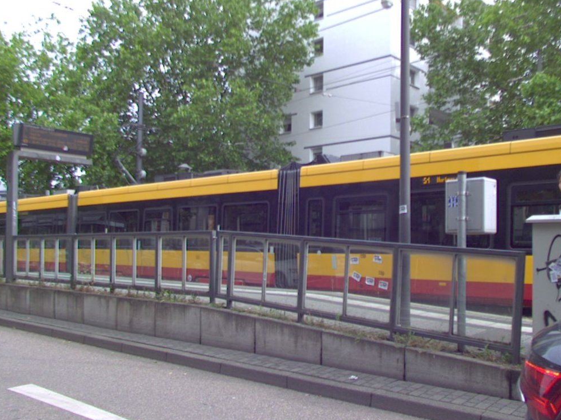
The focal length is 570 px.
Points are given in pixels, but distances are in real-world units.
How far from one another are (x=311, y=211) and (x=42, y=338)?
6816 millimetres

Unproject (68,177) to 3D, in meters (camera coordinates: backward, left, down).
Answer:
(-43.24, 15.93, -2.40)

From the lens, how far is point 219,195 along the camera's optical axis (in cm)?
1605

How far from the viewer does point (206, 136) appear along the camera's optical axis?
116 ft

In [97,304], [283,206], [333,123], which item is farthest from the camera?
[333,123]

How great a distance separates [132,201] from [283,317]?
13597mm

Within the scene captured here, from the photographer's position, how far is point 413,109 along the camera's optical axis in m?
5.80

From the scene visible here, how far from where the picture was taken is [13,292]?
1106 centimetres

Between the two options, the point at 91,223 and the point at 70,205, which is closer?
the point at 70,205

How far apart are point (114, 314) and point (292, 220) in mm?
6381

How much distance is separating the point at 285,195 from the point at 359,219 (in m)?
2.37

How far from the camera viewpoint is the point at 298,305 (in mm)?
7402

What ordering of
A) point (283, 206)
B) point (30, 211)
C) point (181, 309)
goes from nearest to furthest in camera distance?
1. point (181, 309)
2. point (283, 206)
3. point (30, 211)

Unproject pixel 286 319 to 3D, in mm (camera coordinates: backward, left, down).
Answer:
(-6376, -71, 1208)

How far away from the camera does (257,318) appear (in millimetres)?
6520

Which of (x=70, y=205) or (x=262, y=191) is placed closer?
(x=262, y=191)

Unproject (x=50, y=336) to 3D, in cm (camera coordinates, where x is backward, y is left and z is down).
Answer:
(-890, 361, 195)

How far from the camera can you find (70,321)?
9434mm

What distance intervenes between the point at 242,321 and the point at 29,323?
15.9 feet

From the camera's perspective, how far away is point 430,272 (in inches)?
451

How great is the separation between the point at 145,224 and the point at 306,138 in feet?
90.2

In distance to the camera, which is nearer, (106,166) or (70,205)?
(70,205)

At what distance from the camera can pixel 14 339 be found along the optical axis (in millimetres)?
8731
